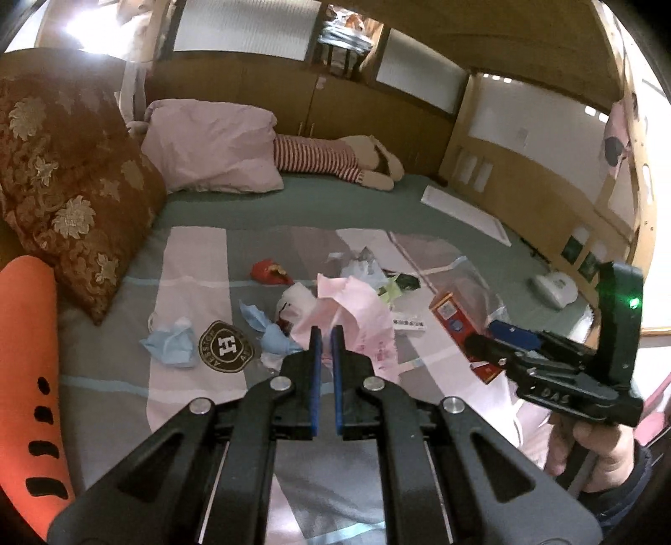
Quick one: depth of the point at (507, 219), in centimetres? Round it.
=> Approx. 124 centimetres
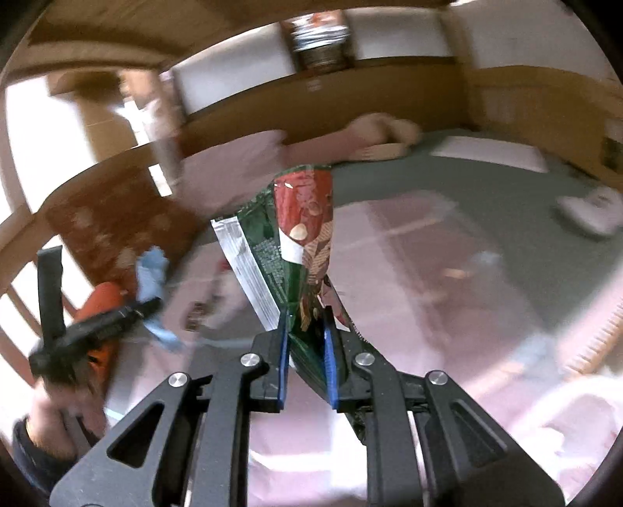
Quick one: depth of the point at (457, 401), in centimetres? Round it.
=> Approx. 5 centimetres
